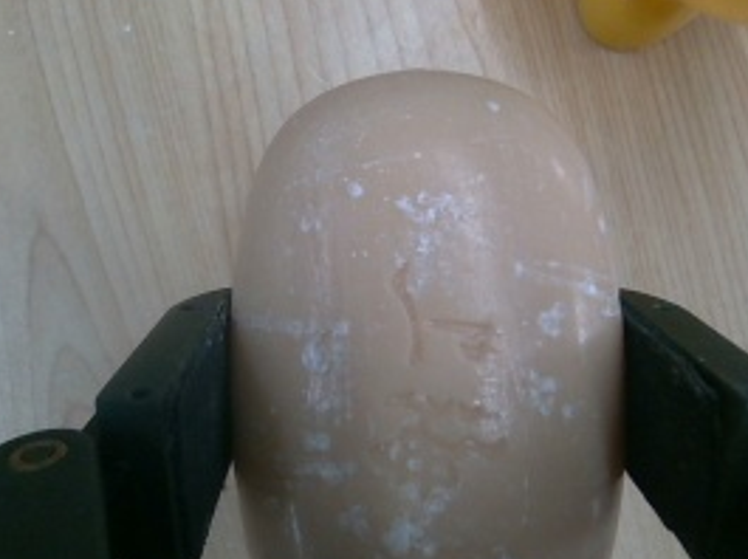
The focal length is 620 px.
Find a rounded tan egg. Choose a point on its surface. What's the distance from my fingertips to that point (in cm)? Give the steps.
Where the fingertips would meet: pixel (420, 337), depth ≈ 11.2 cm
Rounded tan egg: pixel (424, 374), depth ≈ 6.9 cm
Ahead = object depth - fingertip depth = 6.9 - 11.2 = -4.3 cm
Right of the fingertips ≈ -0.3 cm
Down from the fingertips ≈ 0.2 cm
Distance = sqrt(ahead^2 + right^2 + down^2) = sqrt((-4.3)^2 + (-0.3)^2 + 0.2^2) = 4.3 cm
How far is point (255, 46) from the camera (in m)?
0.165
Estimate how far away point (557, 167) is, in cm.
7.6
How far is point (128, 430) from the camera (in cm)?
6.3
